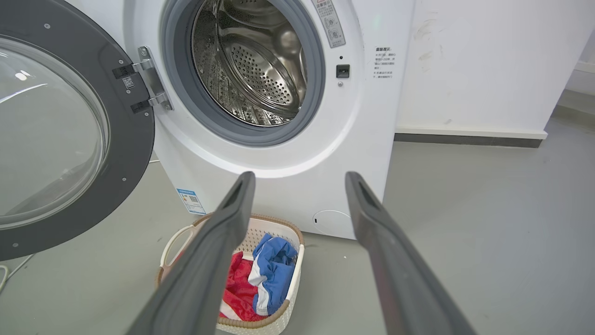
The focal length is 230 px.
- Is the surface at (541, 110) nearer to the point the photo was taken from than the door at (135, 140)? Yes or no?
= no
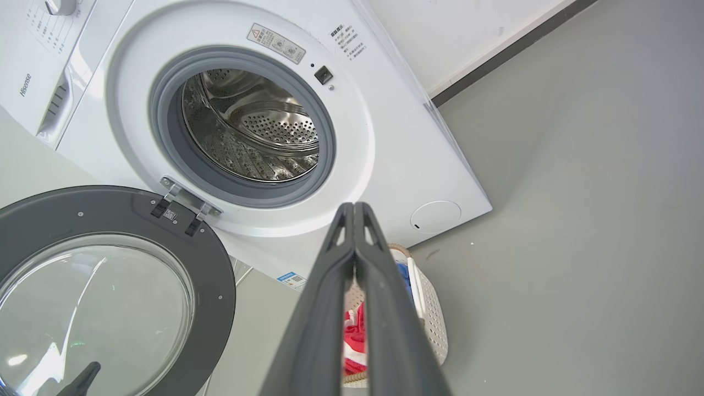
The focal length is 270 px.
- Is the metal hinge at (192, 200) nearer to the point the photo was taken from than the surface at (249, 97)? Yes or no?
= yes
